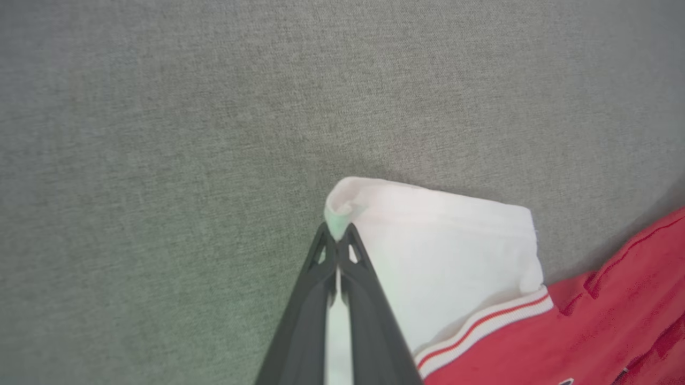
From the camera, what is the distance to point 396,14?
0.516ft

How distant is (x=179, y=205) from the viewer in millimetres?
125

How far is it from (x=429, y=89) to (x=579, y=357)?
21.7 centimetres

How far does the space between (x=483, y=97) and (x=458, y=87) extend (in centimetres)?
2.0

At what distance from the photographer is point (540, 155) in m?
0.180

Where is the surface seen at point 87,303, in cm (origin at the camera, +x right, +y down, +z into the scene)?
(-11.7, 5.4, 11.5)

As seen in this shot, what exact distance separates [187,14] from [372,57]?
0.330 ft

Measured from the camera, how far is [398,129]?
0.153 metres

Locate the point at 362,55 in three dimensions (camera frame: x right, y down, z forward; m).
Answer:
(0.012, -0.075, 0.152)

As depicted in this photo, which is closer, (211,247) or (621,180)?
(211,247)

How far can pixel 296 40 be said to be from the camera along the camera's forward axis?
143 millimetres

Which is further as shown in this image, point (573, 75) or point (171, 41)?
point (573, 75)

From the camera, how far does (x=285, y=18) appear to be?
14.3 centimetres

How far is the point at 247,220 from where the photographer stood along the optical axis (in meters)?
0.132

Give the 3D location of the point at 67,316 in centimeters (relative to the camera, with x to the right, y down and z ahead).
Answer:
(-12.6, 6.0, 11.3)

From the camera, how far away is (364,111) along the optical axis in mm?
149

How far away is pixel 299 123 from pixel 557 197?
0.606ft

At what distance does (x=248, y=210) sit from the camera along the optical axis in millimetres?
132

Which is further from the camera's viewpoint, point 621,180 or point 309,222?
point 621,180

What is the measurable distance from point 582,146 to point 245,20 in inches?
9.69
